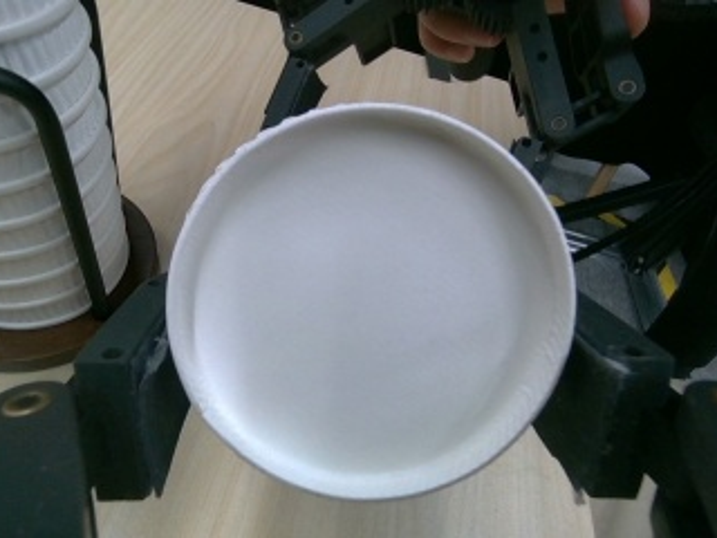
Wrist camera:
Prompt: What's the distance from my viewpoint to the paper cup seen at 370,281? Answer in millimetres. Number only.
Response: 74

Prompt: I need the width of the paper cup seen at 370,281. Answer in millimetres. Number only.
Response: 60

